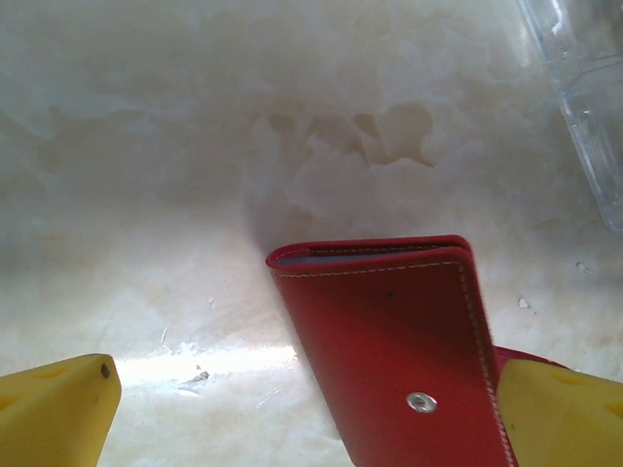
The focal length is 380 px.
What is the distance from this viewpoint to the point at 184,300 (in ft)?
0.462

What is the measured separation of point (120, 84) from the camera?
0.121 metres

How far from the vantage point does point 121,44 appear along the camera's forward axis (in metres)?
0.119

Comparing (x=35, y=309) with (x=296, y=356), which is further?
(x=296, y=356)

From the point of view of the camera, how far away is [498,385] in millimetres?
96

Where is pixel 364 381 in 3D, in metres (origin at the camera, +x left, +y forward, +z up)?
(-0.020, 0.125, -0.048)

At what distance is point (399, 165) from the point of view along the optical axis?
168mm

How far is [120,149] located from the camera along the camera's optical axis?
0.124m

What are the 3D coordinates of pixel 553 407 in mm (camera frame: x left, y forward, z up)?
(-49, 75, -34)

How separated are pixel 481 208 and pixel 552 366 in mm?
119

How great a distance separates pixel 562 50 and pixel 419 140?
0.332ft

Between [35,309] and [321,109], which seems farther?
[321,109]

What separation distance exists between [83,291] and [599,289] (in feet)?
0.951

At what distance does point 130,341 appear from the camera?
136 mm

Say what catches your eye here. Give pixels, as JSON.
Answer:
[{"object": "clear rack", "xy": [584, 89]}]

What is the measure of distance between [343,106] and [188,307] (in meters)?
0.099

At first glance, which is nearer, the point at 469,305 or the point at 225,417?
the point at 469,305

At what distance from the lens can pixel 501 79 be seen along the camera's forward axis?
0.183 meters
